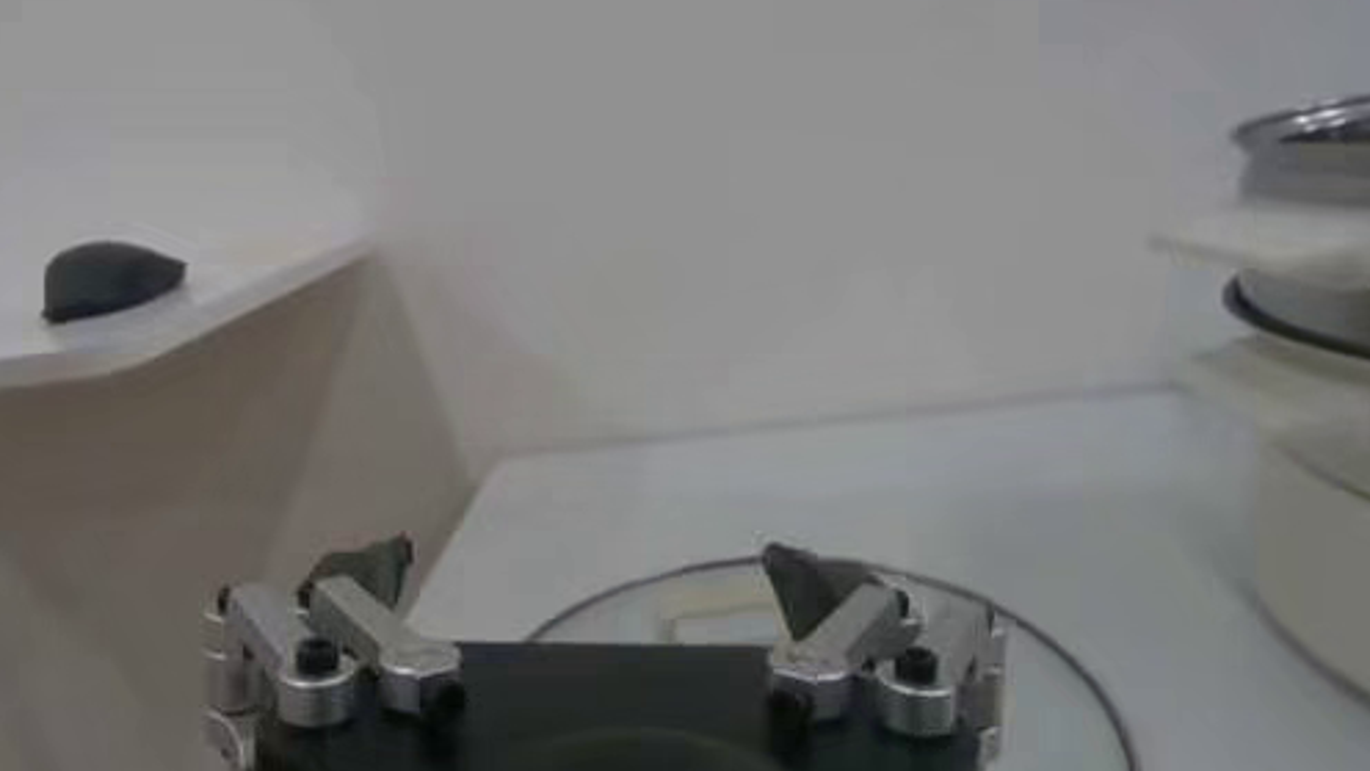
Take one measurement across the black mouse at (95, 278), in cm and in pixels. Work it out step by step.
True size ≈ 8.2 cm
Edges: (45, 289), (180, 262)
Size in pixels = √((180 − 45)² + (289 − 262)²) = 138 px
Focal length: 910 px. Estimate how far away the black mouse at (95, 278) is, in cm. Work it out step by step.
Depth = focal length × true size ÷ size in pixels = 910 × 8.2 ÷ 138 = 54.1 cm
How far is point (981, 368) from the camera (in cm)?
71.4
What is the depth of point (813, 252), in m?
0.706
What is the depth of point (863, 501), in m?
0.603
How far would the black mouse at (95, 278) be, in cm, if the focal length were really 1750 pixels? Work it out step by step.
Depth = focal length × true size ÷ size in pixels = 1750 × 8.2 ÷ 138 = 104.0 cm
